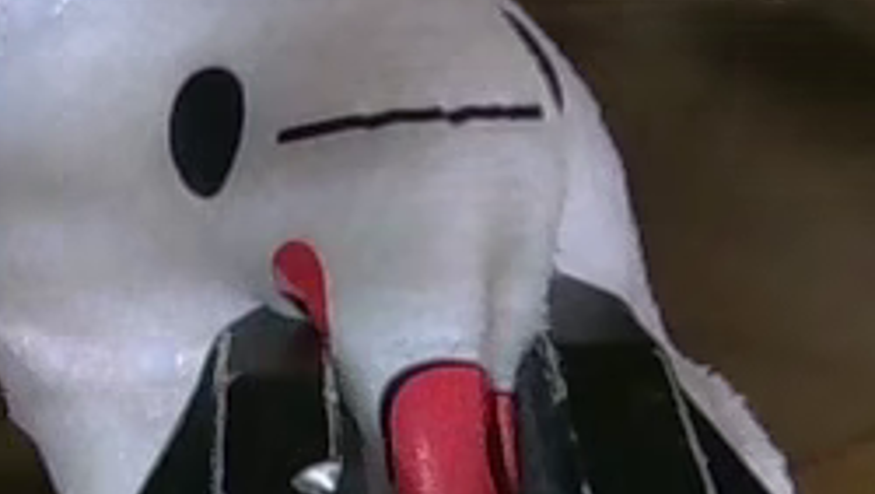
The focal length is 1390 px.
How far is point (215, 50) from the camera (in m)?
0.104
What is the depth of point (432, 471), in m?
0.082
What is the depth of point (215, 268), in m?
0.100
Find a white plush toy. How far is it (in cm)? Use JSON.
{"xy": [222, 89], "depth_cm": 10.3}
